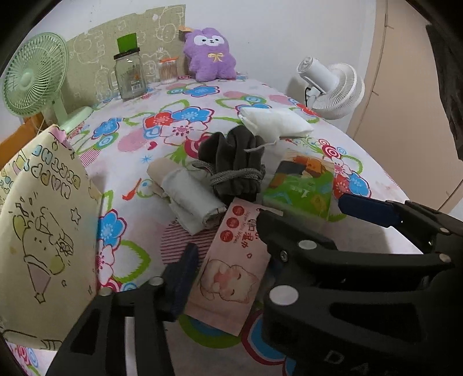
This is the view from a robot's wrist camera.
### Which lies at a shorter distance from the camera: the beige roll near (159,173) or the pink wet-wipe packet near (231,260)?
pink wet-wipe packet

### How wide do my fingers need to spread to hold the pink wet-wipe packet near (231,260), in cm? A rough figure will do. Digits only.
4

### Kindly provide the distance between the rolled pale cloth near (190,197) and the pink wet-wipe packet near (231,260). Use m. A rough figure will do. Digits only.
0.06

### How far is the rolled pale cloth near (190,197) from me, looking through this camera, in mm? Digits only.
135

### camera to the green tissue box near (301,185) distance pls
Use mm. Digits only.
135

